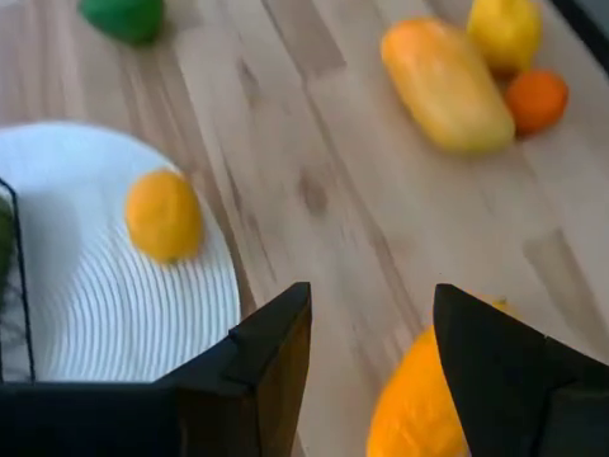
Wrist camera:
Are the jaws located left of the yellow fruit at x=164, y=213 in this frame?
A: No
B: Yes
A
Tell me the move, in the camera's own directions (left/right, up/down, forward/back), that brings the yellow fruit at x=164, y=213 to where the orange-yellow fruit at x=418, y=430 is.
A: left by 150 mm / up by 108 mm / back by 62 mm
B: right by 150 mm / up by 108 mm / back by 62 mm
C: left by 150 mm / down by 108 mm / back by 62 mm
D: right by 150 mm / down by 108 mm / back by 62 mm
D
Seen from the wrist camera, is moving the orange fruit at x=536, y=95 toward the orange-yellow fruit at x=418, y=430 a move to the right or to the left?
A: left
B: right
A
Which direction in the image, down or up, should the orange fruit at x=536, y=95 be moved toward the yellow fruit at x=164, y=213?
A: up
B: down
B
